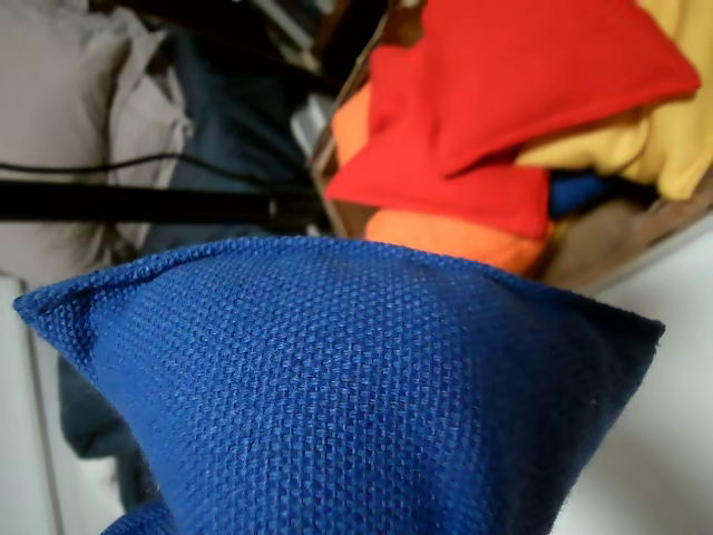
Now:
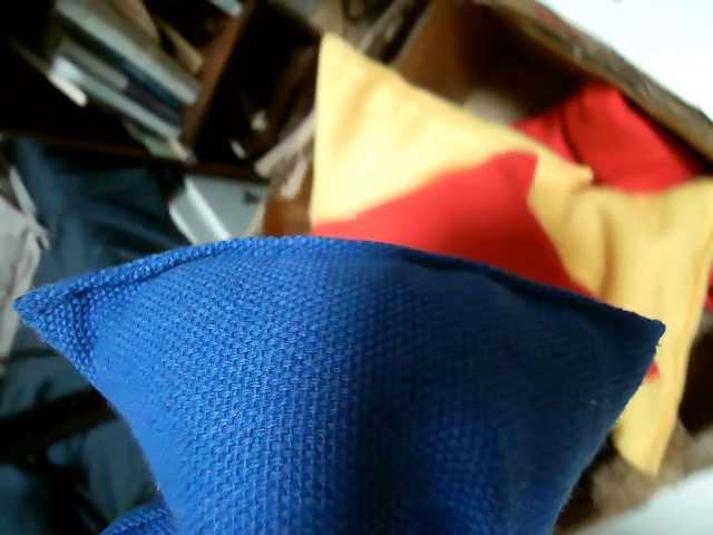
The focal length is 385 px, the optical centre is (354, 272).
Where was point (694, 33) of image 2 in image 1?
out of view
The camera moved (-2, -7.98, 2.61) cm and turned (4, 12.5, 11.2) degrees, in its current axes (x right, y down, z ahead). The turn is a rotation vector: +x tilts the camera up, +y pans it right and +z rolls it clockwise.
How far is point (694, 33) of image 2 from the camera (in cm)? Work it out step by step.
In image 1: out of view, so can't triangulate
Depth ≈ 15.7 cm
